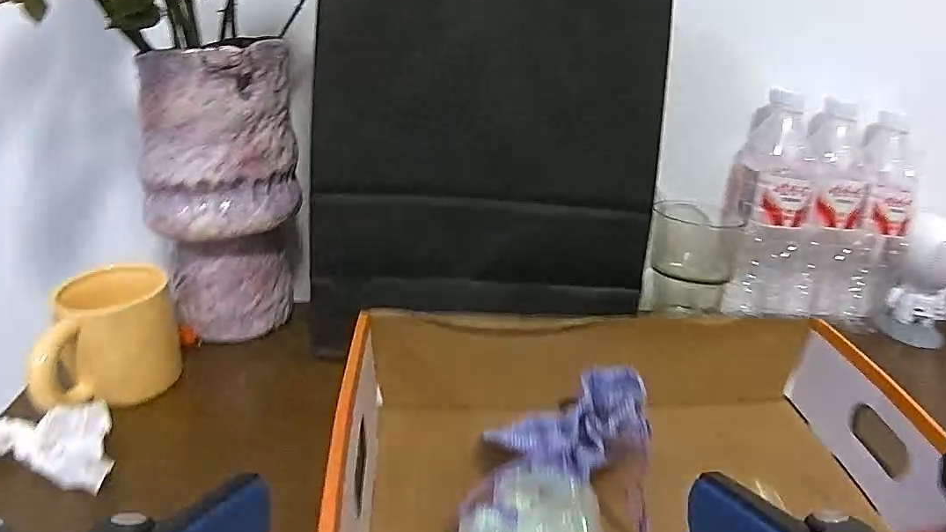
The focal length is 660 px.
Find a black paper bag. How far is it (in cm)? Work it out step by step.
Pixel: (489, 124)
Edges: (309, 137), (659, 155)
Span in the image = sqrt((659 - 309)^2 + (155 - 137)^2) = 350 px
Real span ≈ 25.5 cm
Depth = focal length * real span / span in the image = 660 * 25.5 / 350 = 48.1 cm
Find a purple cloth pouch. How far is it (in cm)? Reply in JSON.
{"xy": [573, 432], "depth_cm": 29.2}
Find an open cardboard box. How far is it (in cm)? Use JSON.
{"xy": [872, 428], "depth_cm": 37.3}
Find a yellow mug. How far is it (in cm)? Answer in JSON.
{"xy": [111, 336], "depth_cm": 40.5}
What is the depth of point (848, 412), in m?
0.40
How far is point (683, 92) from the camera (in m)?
0.56
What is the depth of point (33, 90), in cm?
53.1
